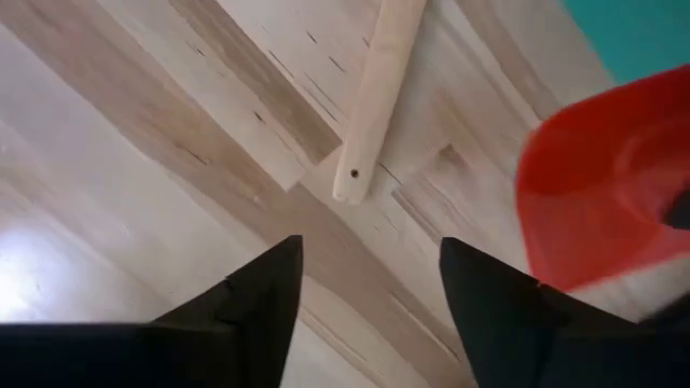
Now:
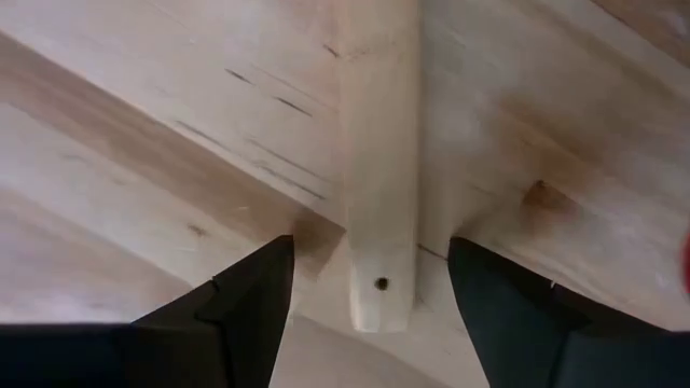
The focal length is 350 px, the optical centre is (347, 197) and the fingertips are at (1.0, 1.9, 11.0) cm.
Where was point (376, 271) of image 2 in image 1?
[354, 165]
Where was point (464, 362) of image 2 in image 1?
[385, 240]
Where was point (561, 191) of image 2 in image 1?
[458, 152]
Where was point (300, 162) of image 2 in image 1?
[331, 97]
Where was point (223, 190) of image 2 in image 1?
[282, 98]
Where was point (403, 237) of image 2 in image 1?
[372, 151]
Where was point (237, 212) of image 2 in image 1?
[284, 113]
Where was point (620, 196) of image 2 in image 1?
[486, 164]
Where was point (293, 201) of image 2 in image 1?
[320, 117]
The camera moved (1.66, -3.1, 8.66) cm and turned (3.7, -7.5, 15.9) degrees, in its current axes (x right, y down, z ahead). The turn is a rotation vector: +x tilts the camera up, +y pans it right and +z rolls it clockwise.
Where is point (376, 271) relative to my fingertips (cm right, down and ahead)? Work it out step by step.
In image 1: (354, 165)
Lens distortion: small
With the camera's turn undone = (354, 165) rotated by (-3.7, 7.5, -15.9) degrees = (394, 180)
Parallax in y = 180 - 271 = -91 px
Pixels from centre = 180 - 197 = -17 px
Depth = (focal length * move down - pixels from centre * move ahead) / parallax = (350 * (-3.1) - (-17) * 8.66) / (-91) = (-1085 - (-147.22)) / (-91) = -937.78 / (-91) = 10.3 cm
Right of the camera = (x - centre x) * depth / focal length = (376 - 347) * 10.3 / 350 = 0.9 cm
Down from the camera = (y - centre y) * depth / focal length = (271 - 197) * 10.3 / 350 = 2.2 cm
Offset = (right, down, depth) - fingertips = (0.9, 2.2, 10.3) - (1.0, 1.9, 11.0) = (-0.1, 0.3, -0.7) cm
Is that point where the fingertips would close? yes
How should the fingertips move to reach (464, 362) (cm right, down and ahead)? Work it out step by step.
In image 1: (385, 240)
Lens distortion: small
With the camera's turn undone = (385, 240) rotated by (-3.7, 7.5, -15.9) degrees = (446, 245)
Parallax in y = 245 - 362 = -117 px
Pixels from centre = 245 - 197 = 48 px
Depth = (focal length * move down - pixels from centre * move ahead) / parallax = (350 * (-3.1) - 48 * 8.66) / (-117) = (-1085 - 415.68) / (-117) = -1500.68 / (-117) = 12.8 cm
Right of the camera = (x - centre x) * depth / focal length = (464 - 347) * 12.8 / 350 = 4.3 cm
Down from the camera = (y - centre y) * depth / focal length = (362 - 197) * 12.8 / 350 = 6.0 cm
Offset = (right, down, depth) - fingertips = (4.3, 6.0, 12.8) - (1.0, 1.9, 11.0) = (3.3, 4.1, 1.8) cm
Is that point where the fingertips would close? no
